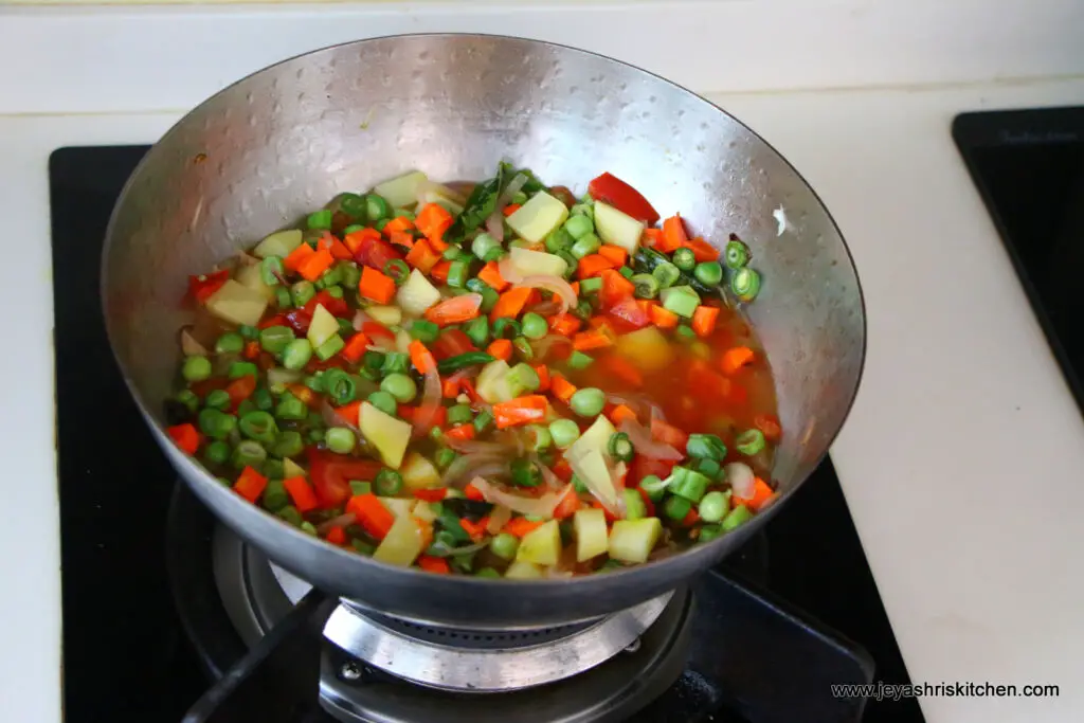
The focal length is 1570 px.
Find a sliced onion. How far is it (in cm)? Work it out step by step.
Pixel: (521, 502)
Endpoints: (470, 483), (559, 503)
Apparent size = √((559 − 470)² + (503 − 483)²) = 91 px
Real size ≈ 2.8 cm
Depth = focal length × real size / apparent size = 1570 × 2.8 / 91 = 48.3 cm
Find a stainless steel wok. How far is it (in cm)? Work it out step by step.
Pixel: (465, 138)
Endpoints: (119, 209), (861, 301)
Apparent size = √((861 − 119)² + (301 − 209)²) = 748 px
Real size ≈ 25.8 cm
Depth = focal length × real size / apparent size = 1570 × 25.8 / 748 = 54.2 cm
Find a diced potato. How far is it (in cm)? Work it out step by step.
Pixel: (385, 434)
Endpoints: (362, 402), (402, 462)
Apparent size = √((402 − 362)² + (462 − 402)²) = 72 px
Real size ≈ 2.3 cm
Depth = focal length × real size / apparent size = 1570 × 2.3 / 72 = 50.2 cm
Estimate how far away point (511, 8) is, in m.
0.604
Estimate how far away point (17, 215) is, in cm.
56.3
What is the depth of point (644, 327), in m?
0.559
